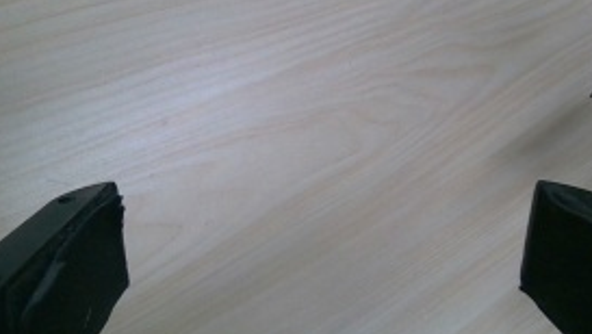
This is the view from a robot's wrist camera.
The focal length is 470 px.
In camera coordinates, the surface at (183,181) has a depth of 235 mm.
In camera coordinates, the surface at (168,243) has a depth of 227 mm.
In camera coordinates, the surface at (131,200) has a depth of 224 mm.
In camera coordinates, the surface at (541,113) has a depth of 338 mm.
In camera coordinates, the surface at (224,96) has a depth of 251 mm.
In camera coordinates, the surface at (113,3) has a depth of 237 mm.
